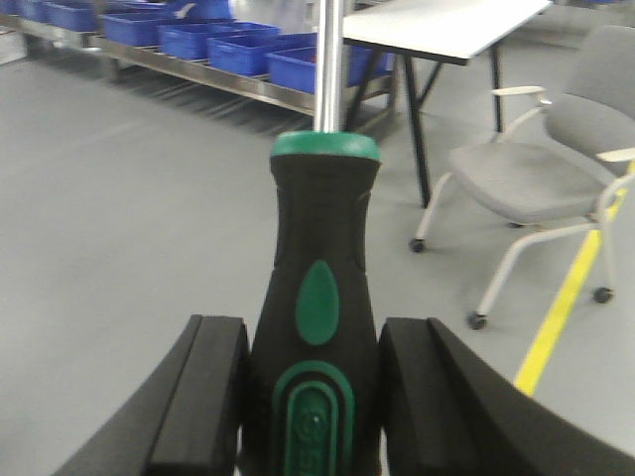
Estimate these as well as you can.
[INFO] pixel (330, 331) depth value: 3.9 in
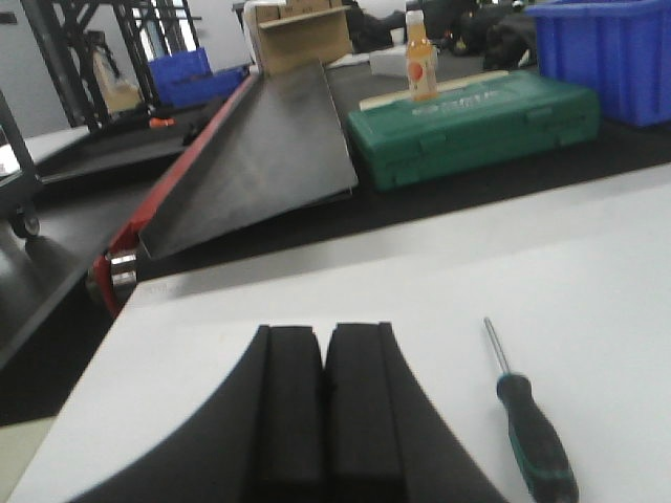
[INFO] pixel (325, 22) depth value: 102.0 in
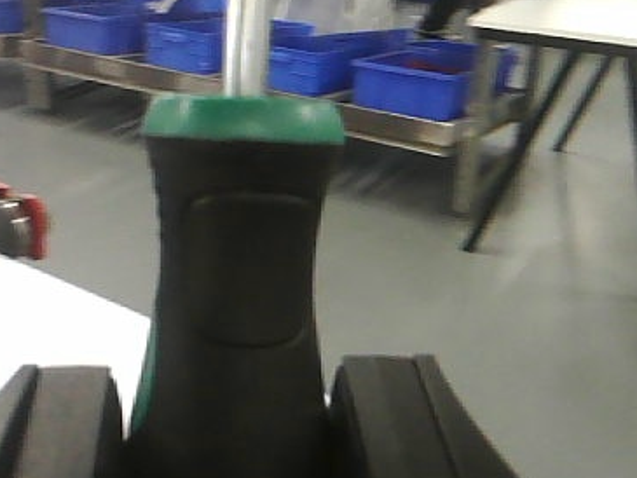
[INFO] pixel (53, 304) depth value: 38.0 in
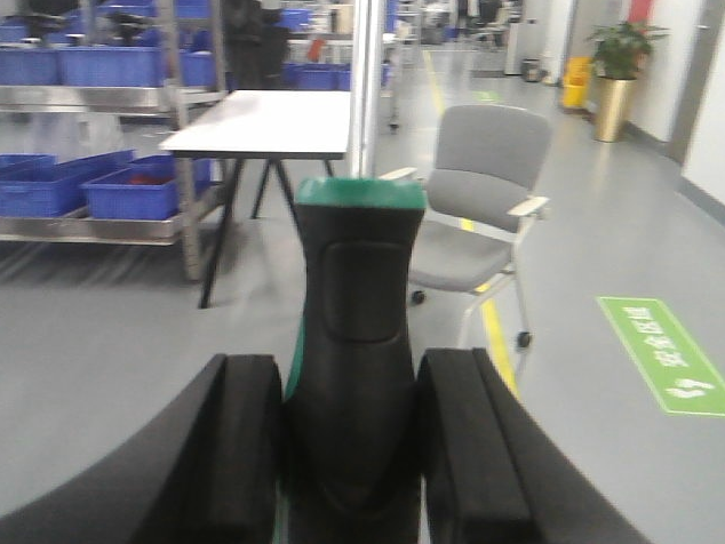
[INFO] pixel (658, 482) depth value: 62.0 in
